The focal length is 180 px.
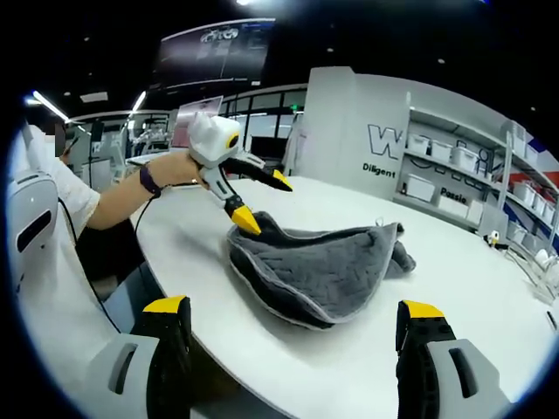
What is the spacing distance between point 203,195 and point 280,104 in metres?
4.015

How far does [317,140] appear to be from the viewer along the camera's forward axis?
276.6 cm

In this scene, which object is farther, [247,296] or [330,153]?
[330,153]

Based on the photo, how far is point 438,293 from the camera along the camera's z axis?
0.813ft

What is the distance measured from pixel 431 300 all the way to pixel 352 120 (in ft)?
9.585

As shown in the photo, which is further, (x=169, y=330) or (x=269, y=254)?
(x=269, y=254)

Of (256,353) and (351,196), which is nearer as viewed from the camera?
(256,353)

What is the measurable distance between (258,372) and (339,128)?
117.75 inches

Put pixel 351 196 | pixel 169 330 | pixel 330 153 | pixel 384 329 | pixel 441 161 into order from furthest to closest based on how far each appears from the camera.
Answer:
pixel 330 153
pixel 441 161
pixel 351 196
pixel 384 329
pixel 169 330

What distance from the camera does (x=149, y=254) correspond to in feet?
0.806

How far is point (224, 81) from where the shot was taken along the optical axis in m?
0.530

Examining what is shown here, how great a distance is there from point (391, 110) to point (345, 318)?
3.017m

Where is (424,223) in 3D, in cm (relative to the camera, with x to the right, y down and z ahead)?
(66.1, 2.5, 73.9)

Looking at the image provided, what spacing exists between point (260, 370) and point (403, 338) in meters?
0.129

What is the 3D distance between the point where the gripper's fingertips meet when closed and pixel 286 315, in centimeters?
6.1

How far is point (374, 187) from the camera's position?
8.561 feet

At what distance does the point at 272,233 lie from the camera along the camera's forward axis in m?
0.332

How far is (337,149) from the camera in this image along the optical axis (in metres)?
2.680

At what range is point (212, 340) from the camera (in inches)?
5.75

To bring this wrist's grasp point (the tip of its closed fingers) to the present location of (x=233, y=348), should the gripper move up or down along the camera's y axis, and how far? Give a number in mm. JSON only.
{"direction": "down", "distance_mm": 75}

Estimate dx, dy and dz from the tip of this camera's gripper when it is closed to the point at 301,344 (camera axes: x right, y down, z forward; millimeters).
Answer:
(0, 79, 35)

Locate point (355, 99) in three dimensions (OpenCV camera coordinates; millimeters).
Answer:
(1019, -1882, 2378)

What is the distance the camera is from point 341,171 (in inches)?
110.79

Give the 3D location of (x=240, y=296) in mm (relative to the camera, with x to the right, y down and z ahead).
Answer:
(-65, 102, 218)

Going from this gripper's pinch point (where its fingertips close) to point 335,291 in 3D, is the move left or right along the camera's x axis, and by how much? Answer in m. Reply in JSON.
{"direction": "right", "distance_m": 0.048}

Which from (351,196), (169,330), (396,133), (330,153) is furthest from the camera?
(330,153)

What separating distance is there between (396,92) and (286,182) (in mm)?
2994
